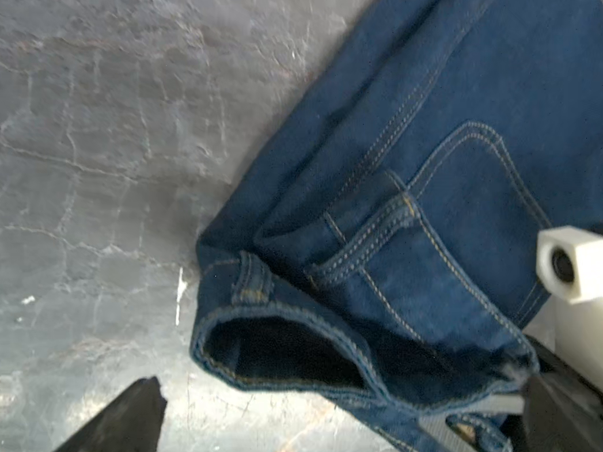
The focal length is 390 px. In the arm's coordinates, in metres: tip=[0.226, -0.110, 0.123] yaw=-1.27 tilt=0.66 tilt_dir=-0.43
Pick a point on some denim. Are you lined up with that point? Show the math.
Denim: at (497, 102)
Going straight down, the gripper lands at: (270, 315)
Error right in the image ≈ 0.181 m
Error up in the image ≈ 0.096 m
Image right, in the arm's axes = (cos(yaw), sin(yaw)) = (cos(-1.27), sin(-1.27)) = (0.296, -0.955)
Image up, in the arm's axes = (-sin(yaw), cos(yaw)) = (0.955, 0.296)
Move = error right * image right + error up * image up = 0.181 * (0.296, -0.955) + 0.096 * (0.955, 0.296) = (0.145, -0.144) m
Target = tip + move = (0.226, -0.110) + (0.145, -0.144) = (0.371, -0.254) m
Distance to move = sqrt(0.145^2 + (-0.144)^2) = 0.204 m
Lined up (within 0.02 m)? 0.204 >= 0.02, so no
